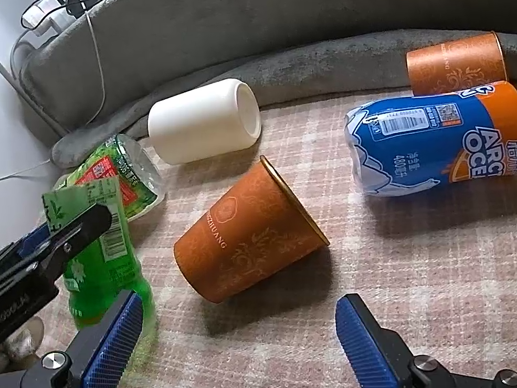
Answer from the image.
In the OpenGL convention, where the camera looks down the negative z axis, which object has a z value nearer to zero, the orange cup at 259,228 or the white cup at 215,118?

The orange cup.

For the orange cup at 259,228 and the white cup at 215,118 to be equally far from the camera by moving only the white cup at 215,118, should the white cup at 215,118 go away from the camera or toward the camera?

Toward the camera.

